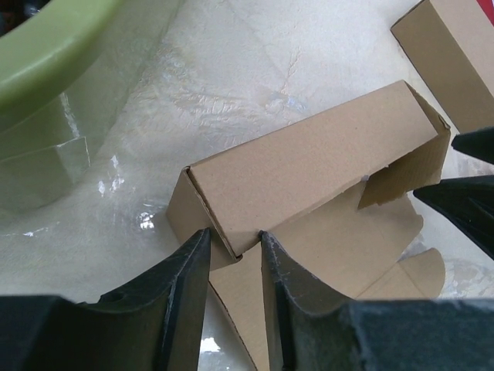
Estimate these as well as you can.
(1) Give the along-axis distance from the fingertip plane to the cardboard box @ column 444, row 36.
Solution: approximately 27.2 cm
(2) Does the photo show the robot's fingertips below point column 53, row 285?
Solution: no
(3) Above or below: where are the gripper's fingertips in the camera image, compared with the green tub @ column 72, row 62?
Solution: below
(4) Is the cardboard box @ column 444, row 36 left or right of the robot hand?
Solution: right
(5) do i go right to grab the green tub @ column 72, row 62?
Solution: no
